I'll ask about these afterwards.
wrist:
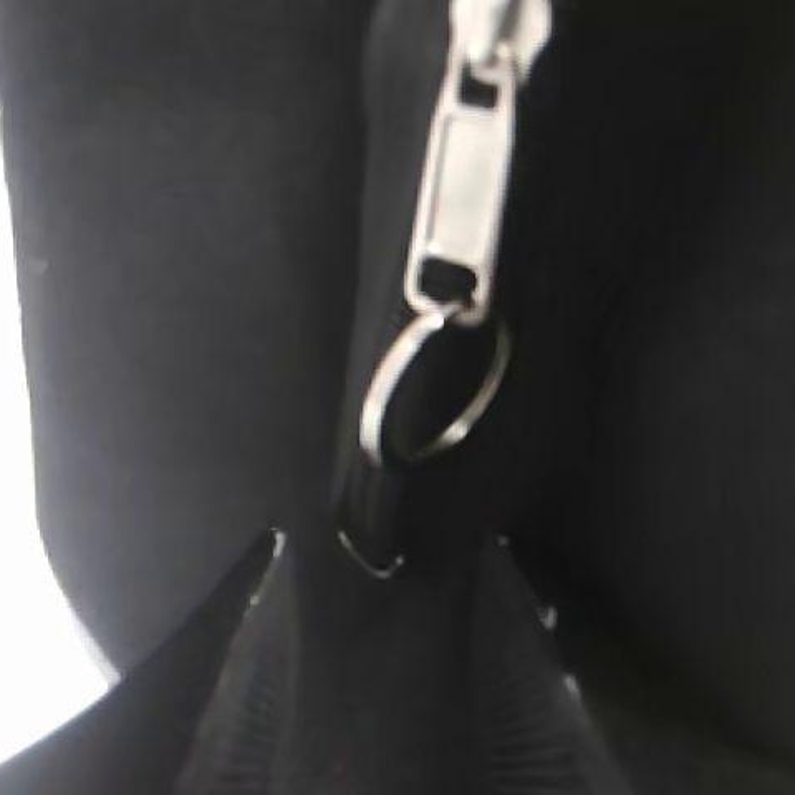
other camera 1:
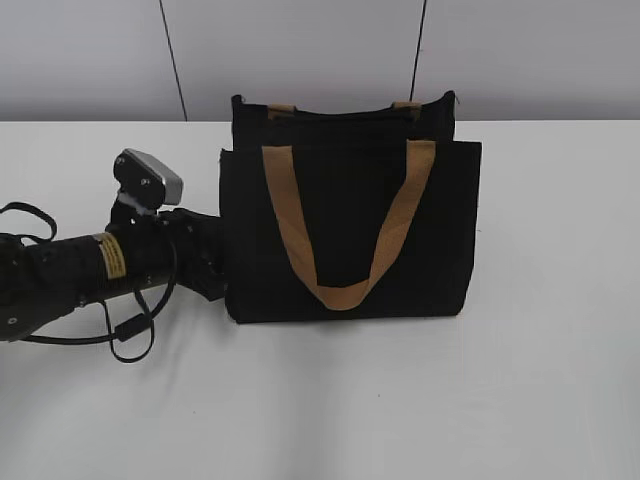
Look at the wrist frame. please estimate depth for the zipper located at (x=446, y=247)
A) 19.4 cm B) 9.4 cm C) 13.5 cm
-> B
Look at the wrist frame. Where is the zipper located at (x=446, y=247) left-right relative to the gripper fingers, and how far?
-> 0.6 cm right
